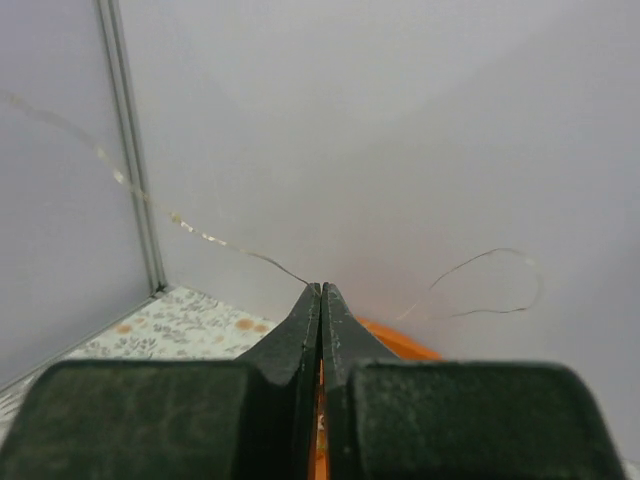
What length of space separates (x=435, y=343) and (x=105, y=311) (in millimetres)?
747

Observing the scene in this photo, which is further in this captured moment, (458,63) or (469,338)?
(469,338)

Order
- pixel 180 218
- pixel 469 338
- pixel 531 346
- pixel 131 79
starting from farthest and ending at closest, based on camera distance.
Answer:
pixel 180 218 > pixel 131 79 > pixel 469 338 > pixel 531 346

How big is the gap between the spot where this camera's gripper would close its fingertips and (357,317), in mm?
632

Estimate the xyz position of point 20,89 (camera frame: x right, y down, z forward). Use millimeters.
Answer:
(-516, -263, 659)

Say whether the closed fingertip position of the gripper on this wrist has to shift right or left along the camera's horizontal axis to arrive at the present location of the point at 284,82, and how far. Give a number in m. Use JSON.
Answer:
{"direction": "left", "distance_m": 0.063}

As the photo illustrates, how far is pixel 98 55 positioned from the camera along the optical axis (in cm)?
75.3

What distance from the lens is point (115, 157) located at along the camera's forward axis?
0.842 m

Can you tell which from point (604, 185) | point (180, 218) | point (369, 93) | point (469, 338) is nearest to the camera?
point (604, 185)

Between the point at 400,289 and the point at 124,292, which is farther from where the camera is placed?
the point at 124,292

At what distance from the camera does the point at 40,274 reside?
2.508 ft

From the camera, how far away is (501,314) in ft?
2.037

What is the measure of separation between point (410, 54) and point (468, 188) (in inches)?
8.04

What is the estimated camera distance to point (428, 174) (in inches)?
23.10

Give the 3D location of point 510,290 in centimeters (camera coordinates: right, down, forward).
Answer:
(28.6, 7.1, 59.8)

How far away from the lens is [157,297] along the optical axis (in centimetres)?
98.3

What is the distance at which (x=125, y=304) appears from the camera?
0.964 metres

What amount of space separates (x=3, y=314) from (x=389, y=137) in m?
0.768

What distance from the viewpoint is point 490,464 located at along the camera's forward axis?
0.092 ft

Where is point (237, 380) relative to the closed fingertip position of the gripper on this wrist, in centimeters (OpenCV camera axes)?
(-0.5, -0.8, -11.7)

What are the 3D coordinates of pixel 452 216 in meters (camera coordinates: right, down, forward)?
(0.195, -0.042, 0.595)

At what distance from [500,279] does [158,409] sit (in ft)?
2.089

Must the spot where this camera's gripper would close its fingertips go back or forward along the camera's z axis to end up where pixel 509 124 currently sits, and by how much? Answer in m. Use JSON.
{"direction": "forward", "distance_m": 0.362}

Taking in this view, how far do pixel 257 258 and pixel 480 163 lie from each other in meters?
0.480

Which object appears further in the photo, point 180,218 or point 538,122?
point 180,218

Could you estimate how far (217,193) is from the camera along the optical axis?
2.660 feet

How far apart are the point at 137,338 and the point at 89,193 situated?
1.049ft
